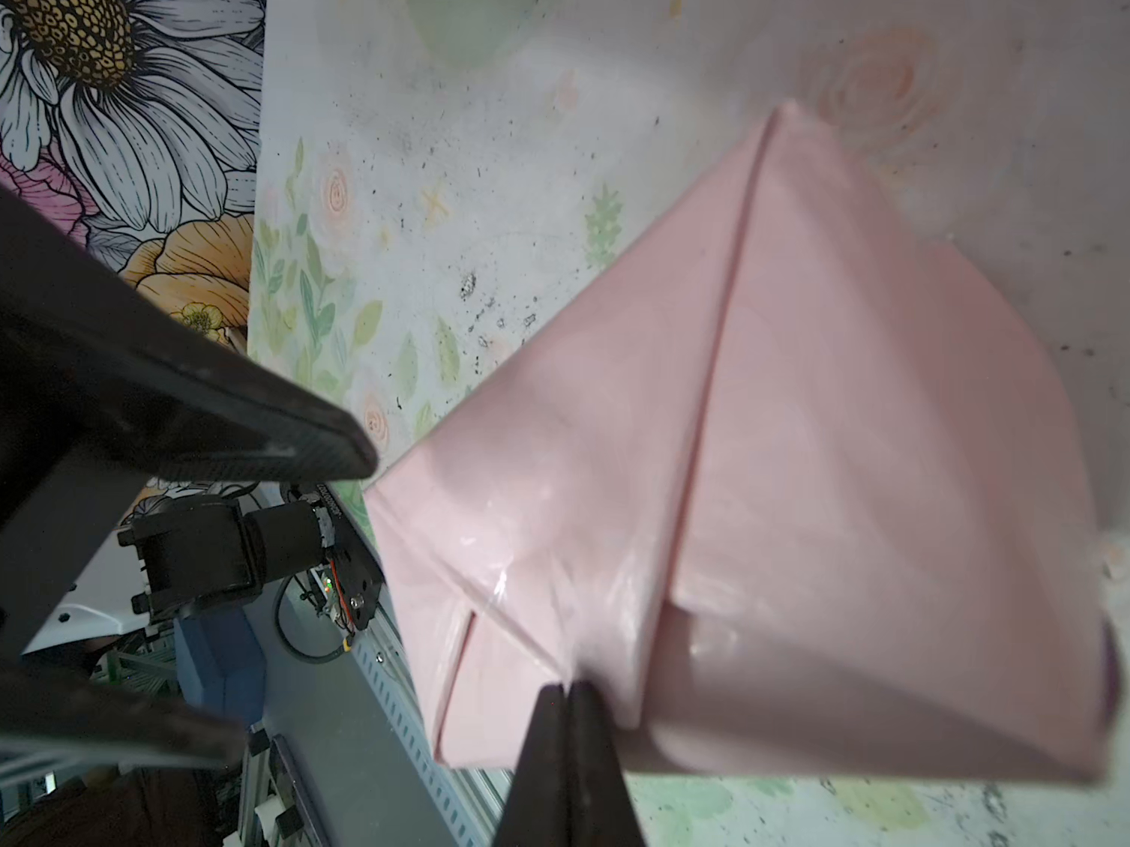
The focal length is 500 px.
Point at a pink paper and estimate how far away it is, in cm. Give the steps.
Position in the image: (752, 507)
Edges: (737, 773), (746, 139)
Span in the image = √((746 − 737)² + (773 − 139)²) = 634 px
Real span ≈ 8.3 cm
Distance = focal length × real span / span in the image = 500 × 8.3 / 634 = 6.5 cm
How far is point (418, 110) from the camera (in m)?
0.324
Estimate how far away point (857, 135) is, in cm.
16.7
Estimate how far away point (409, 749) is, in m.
0.433
